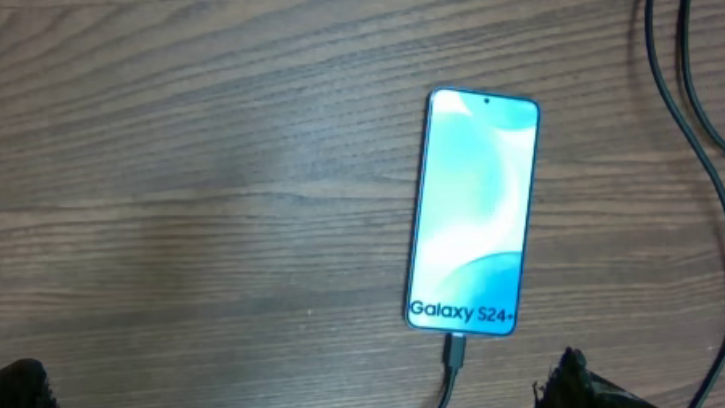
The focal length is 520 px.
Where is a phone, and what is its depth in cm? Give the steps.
Position in the image: (475, 212)
Edge pixels: (459, 331), (485, 93)
Span in the image = sqrt((485 - 459)^2 + (331 - 93)^2) = 239 px
Physical span ≈ 15.6 cm
Distance = focal length * physical span / span in the image = 520 * 15.6 / 239 = 33.9 cm
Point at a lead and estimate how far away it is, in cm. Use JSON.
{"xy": [449, 376], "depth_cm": 34.3}
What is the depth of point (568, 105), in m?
0.35
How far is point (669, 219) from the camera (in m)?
0.36
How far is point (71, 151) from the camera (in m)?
0.32
